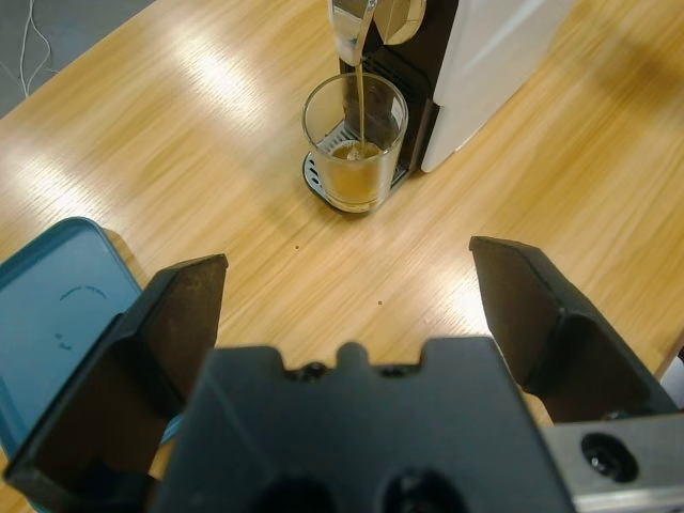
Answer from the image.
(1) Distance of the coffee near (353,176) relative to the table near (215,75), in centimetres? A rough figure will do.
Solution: 25
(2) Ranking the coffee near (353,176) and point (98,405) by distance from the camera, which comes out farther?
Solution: coffee near (353,176)
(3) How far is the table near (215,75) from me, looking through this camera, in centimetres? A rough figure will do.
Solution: 36
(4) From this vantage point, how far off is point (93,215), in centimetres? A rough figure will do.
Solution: 32
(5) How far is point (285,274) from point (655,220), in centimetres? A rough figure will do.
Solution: 36
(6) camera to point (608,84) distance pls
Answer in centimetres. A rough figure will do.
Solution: 34
